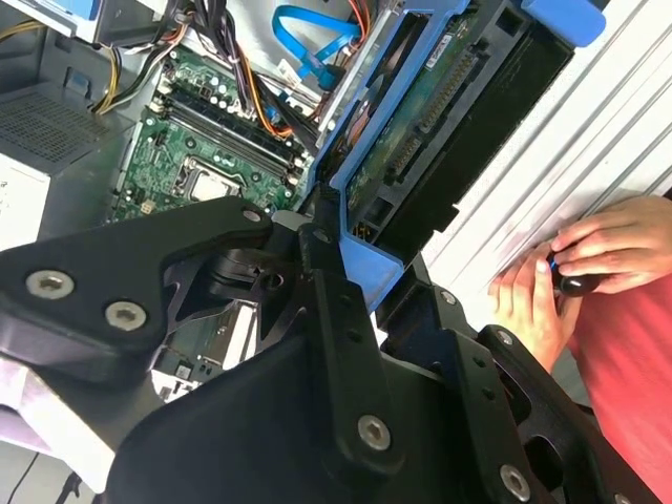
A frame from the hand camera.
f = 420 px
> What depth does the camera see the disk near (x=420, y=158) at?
0.119 metres
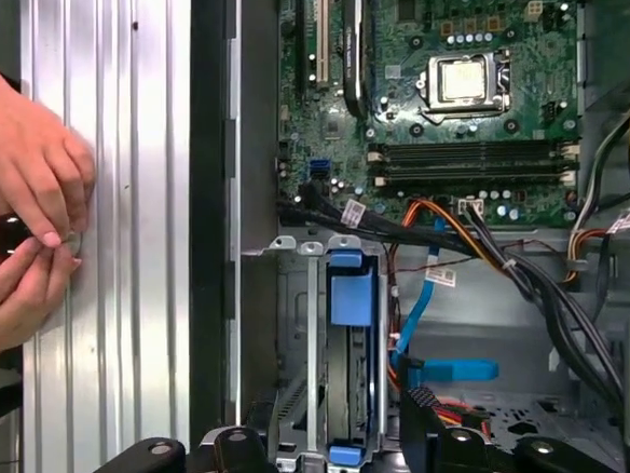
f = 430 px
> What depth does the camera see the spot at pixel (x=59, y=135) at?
0.425 metres
